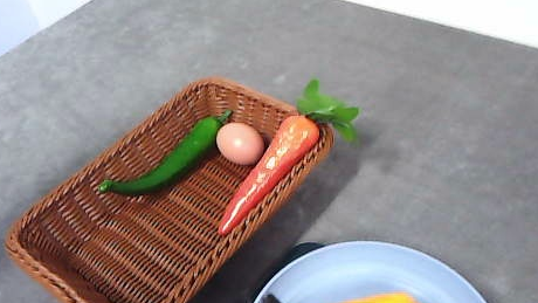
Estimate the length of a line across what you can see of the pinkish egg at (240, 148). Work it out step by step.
Actual span ≈ 4.4 cm
Edges: (240, 123), (240, 164)
Span in pixels = 164 − 123 = 41 px
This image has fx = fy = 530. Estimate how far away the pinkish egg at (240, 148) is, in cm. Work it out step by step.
Depth = focal length × actual span / span in pixels = 530 × 4.4 / 41 = 56.9 cm
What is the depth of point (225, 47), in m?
0.763
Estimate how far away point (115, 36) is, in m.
0.829
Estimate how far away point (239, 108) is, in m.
0.589
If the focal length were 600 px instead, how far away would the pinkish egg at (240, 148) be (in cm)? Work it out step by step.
Depth = focal length × actual span / span in pixels = 600 × 4.4 / 41 = 64.4 cm
